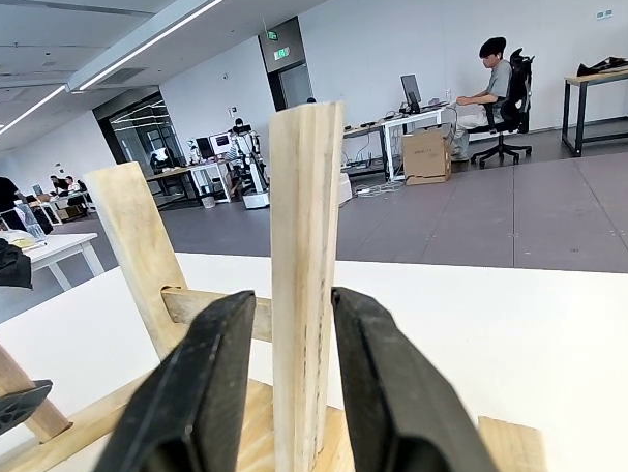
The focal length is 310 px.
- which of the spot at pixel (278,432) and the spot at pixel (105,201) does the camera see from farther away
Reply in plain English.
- Out of the spot at pixel (278,432) and the spot at pixel (105,201), the one further from the camera is the spot at pixel (105,201).
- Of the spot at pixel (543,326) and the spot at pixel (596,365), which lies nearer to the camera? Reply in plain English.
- Measured from the camera, the closer of the spot at pixel (543,326) and the spot at pixel (596,365) is the spot at pixel (596,365).
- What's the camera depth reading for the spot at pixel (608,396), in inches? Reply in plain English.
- In this image, the depth of the spot at pixel (608,396) is roughly 8.5 in.
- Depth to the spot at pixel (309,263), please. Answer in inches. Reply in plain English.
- Measured from the camera, the spot at pixel (309,263) is 4.6 in away.
